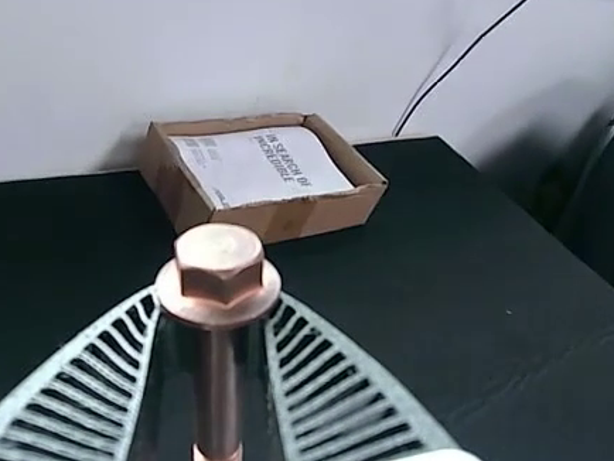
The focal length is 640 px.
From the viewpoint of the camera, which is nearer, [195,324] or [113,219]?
[195,324]

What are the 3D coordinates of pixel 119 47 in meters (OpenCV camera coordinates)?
(-0.137, -0.133, 0.455)

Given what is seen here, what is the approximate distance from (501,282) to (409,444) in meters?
0.587

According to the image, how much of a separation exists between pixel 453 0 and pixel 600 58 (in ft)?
1.361

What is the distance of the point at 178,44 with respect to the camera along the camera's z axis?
1.590 ft

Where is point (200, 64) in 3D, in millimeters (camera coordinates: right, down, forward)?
(-87, -135, 512)

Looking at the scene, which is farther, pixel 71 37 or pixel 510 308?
pixel 510 308

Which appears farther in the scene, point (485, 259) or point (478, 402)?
point (485, 259)

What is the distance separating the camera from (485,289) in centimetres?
62.5

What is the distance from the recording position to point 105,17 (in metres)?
0.432

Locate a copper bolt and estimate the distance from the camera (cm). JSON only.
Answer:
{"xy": [217, 379], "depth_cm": 12.1}

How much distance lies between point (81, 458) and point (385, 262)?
1.700 ft

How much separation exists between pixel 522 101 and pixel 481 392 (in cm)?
52.7

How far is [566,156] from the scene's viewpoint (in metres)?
1.097

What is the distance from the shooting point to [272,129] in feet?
1.896

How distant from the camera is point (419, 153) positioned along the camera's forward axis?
0.785 meters

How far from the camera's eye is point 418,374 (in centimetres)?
49.9

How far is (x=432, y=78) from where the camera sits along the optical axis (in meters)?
0.735
